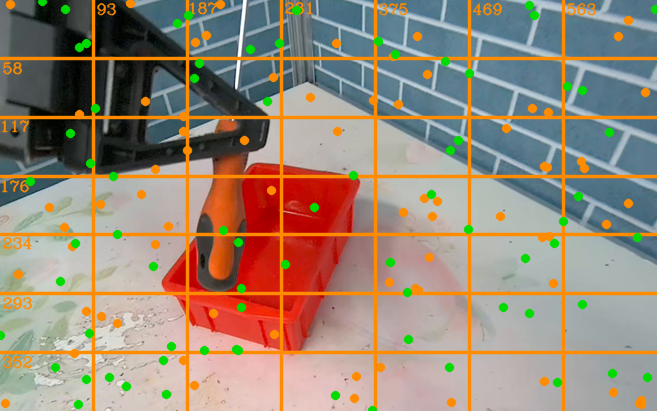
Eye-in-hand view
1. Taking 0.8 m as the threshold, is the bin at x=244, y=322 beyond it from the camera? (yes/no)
No.
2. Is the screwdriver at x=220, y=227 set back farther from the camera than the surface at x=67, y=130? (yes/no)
Yes.
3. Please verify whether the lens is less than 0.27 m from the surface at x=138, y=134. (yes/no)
Yes.
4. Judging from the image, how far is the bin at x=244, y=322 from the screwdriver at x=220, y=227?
About 0.164 m.
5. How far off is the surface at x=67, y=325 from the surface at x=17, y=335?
About 0.054 m.
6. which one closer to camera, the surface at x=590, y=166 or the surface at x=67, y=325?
The surface at x=67, y=325.
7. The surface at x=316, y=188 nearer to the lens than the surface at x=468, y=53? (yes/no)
Yes.
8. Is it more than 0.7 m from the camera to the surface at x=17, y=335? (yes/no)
No.
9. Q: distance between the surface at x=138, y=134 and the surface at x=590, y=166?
About 0.482 m.
